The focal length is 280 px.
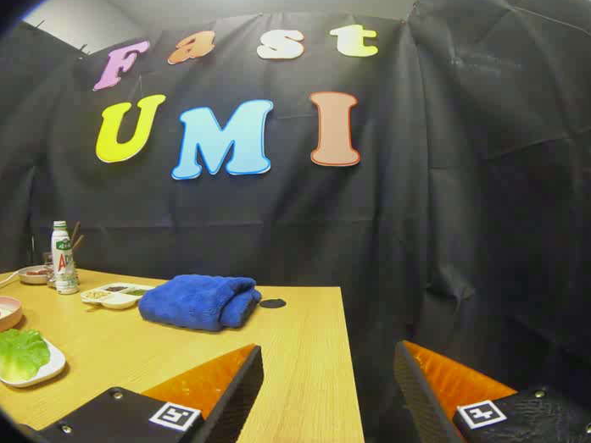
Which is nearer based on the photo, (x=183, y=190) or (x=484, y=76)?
(x=484, y=76)

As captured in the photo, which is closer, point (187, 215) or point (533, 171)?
point (533, 171)

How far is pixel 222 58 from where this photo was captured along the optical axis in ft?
2.479

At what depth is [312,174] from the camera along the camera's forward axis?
69.3cm

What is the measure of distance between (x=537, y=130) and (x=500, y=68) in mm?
203

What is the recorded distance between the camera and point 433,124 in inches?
24.16

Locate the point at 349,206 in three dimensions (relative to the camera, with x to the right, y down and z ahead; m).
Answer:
(0.133, -0.044, 0.675)

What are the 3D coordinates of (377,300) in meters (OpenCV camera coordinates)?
(0.201, 0.224, 0.641)

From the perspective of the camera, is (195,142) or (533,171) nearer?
(533,171)

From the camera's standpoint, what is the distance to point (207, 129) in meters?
0.727

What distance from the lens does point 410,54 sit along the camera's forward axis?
56.8 cm

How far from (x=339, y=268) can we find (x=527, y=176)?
557 mm

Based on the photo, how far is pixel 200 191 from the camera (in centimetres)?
71.5

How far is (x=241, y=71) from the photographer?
74.3cm

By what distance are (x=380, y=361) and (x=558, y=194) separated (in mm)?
689

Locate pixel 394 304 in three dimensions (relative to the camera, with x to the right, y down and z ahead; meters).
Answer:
(0.244, 0.238, 0.631)

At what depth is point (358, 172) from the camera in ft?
2.246

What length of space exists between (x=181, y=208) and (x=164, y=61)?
67.9 cm

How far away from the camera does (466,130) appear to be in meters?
0.566

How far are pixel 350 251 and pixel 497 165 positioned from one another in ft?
1.497

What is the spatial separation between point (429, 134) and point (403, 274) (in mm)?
423
